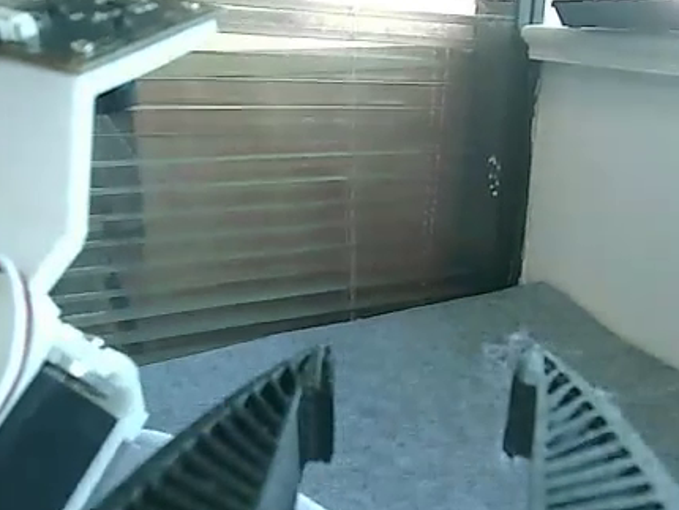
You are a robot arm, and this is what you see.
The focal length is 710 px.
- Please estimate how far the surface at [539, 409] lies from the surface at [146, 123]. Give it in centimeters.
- approx. 55.9 centimeters
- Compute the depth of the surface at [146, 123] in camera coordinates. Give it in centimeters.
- approx. 61.4 centimeters
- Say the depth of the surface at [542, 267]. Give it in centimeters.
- approx. 72.8 centimeters
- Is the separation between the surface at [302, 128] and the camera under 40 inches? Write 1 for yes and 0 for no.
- 1
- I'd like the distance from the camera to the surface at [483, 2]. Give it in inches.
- approx. 26.6 inches
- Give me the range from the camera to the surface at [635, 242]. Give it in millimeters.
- approx. 603 millimeters
